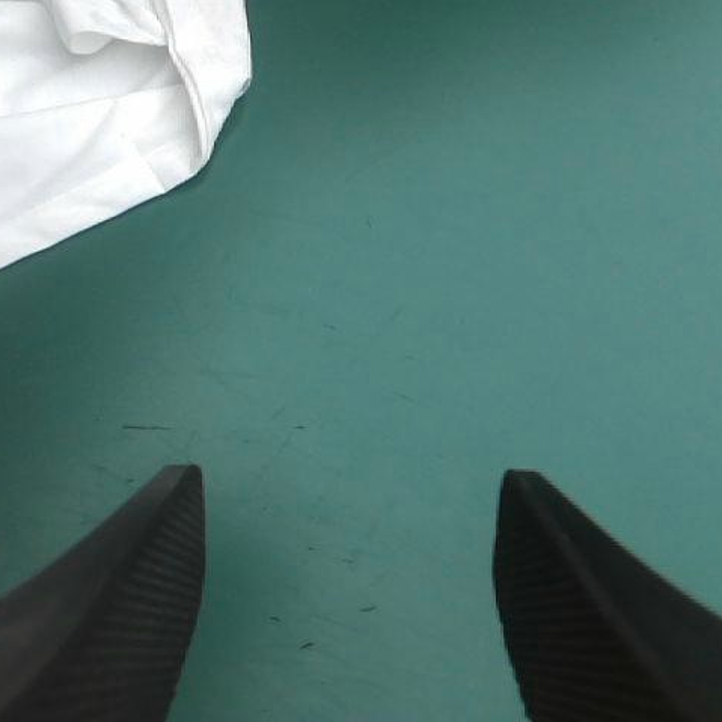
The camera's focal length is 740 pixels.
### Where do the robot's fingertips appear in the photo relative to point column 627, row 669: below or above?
above

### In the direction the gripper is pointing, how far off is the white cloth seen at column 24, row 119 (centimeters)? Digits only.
29.2

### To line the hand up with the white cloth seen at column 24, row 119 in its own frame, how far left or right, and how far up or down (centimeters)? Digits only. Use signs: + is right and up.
-16.5, 3.6

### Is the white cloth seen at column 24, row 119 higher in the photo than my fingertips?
yes

